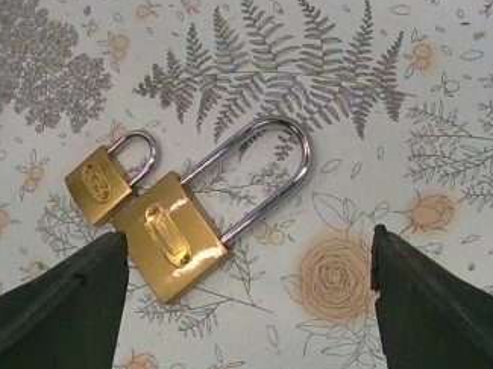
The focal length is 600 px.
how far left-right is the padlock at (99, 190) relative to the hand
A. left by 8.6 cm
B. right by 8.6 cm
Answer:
A. left by 8.6 cm
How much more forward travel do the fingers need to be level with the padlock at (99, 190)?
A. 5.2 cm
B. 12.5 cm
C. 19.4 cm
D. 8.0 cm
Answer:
B. 12.5 cm
